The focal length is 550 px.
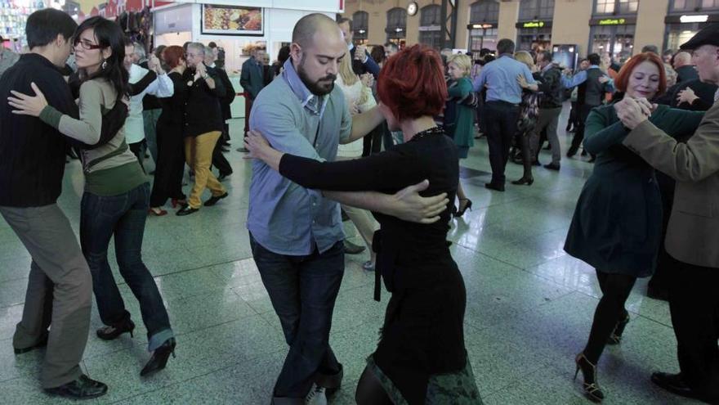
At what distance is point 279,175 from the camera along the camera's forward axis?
210 centimetres

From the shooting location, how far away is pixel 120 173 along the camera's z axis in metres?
2.62

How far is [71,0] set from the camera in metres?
17.6

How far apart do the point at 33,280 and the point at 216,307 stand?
1093 millimetres

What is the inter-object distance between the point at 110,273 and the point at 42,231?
0.56 m

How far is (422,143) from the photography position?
168 cm

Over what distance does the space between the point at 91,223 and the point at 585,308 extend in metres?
3.07

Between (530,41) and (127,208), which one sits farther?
(530,41)

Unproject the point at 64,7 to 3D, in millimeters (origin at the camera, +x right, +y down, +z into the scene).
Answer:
(-9307, -6128, 17281)

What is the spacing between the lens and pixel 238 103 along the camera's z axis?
43.0 ft

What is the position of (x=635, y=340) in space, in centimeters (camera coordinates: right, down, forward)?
(166, 83, 330)

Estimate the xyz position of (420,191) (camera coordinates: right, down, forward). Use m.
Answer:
(0.18, -0.03, 1.63)

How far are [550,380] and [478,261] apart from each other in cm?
173

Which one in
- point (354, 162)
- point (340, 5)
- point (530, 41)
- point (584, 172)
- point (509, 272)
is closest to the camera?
point (354, 162)

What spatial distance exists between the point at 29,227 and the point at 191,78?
339cm

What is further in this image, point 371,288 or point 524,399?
point 371,288

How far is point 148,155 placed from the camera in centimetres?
884

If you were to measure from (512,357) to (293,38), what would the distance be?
2.10 meters

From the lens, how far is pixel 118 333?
3109 mm

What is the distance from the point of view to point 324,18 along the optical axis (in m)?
2.03

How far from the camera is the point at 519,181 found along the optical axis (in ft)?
24.3

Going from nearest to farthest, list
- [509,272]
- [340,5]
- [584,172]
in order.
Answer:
[509,272] < [584,172] < [340,5]

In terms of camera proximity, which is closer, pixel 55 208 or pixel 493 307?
pixel 55 208
